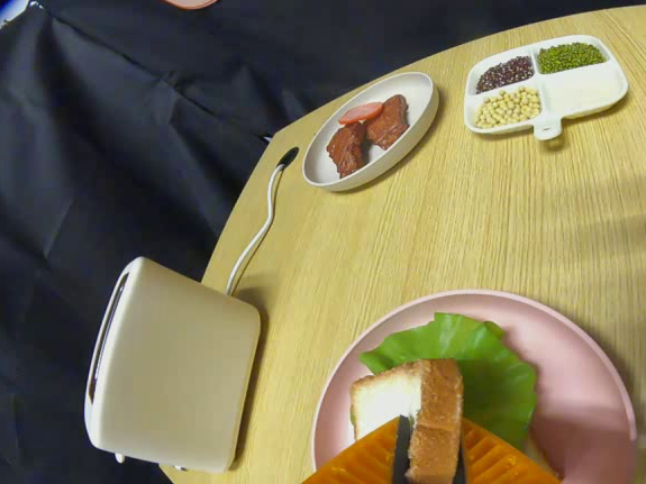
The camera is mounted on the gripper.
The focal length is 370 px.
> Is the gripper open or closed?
The gripper is closed on a piece of bread.
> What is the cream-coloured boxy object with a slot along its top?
A toaster
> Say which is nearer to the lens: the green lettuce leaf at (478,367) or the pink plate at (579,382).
the pink plate
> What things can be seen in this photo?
A toaster with a cord, a pink plate with lettuce and bread, a bowl of meat, and a divided dish of beans sit on a wooden table, with dark cloth behind.
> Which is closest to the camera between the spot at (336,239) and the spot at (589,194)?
the spot at (589,194)
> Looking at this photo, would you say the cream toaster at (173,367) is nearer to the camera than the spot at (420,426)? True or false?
false
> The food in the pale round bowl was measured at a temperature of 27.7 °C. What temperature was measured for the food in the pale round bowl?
It was measured at 27.7 °C.
